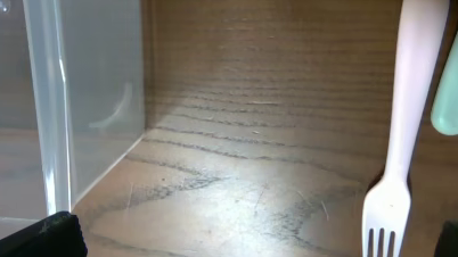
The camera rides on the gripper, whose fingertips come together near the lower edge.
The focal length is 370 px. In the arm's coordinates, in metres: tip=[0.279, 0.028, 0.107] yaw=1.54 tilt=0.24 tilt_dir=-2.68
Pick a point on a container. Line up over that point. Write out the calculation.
Container: pixel (18, 69)
Spot straight below the gripper: (279, 127)
Gap right in the picture ≈ -0.158 m
Gap up in the picture ≈ 0.030 m
Picture right, in the arm's axes = (cos(yaw), sin(yaw)) = (cos(1.54), sin(1.54)) = (0.031, 1.000)
Picture up, in the arm's axes = (-sin(yaw), cos(yaw)) = (-1.000, 0.031)
Move = gap right · picture right + gap up · picture up = -0.158 · (0.031, 1.000) + 0.030 · (-1.000, 0.031) = (-0.035, -0.157) m
Goal = tip + move = (0.279, 0.028) + (-0.035, -0.157) = (0.244, -0.129) m
Length of the move = √((-0.035)² + (-0.157)²) = 0.161 m
Lined up before moving (within 0.02 m)? 0.161 ≥ 0.02, so no
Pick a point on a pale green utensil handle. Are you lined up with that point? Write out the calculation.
Pale green utensil handle: pixel (456, 104)
Spot straight below the gripper: (279, 127)
Gap right in the picture ≈ 0.090 m
Gap up in the picture ≈ 0.018 m
Picture right, in the arm's axes = (cos(yaw), sin(yaw)) = (cos(1.54), sin(1.54)) = (0.031, 1.000)
Picture up, in the arm's axes = (-sin(yaw), cos(yaw)) = (-1.000, 0.031)
Move = gap right · picture right + gap up · picture up = 0.090 · (0.031, 1.000) + 0.018 · (-1.000, 0.031) = (-0.015, 0.091) m
Goal = tip + move = (0.279, 0.028) + (-0.015, 0.091) = (0.264, 0.119) m
Length of the move = √((-0.015)² + 0.091²) = 0.092 m
Lined up (within 0.02 m)? 0.092 ≥ 0.02, so no
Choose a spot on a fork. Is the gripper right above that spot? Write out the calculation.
Fork: pixel (425, 5)
Spot straight below the gripper: (279, 127)
Gap right in the picture ≈ 0.070 m
Gap up in the picture ≈ 0.066 m
Picture right, in the arm's axes = (cos(yaw), sin(yaw)) = (cos(1.54), sin(1.54)) = (0.031, 1.000)
Picture up, in the arm's axes = (-sin(yaw), cos(yaw)) = (-1.000, 0.031)
Move = gap right · picture right + gap up · picture up = 0.070 · (0.031, 1.000) + 0.066 · (-1.000, 0.031) = (-0.064, 0.072) m
Goal = tip + move = (0.279, 0.028) + (-0.064, 0.072) = (0.215, 0.100) m
Length of the move = √((-0.064)² + 0.072²) = 0.096 m
Lined up (within 0.02 m)? 0.096 ≥ 0.02, so no
